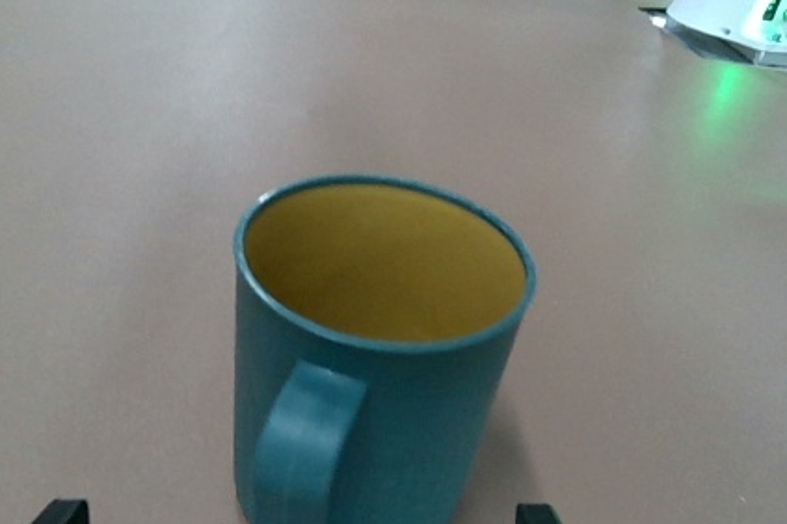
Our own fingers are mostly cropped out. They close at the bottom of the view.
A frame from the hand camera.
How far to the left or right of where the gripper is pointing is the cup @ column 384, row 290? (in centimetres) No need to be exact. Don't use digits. Right: two centimetres.
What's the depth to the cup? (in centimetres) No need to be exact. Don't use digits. Twenty-four centimetres.
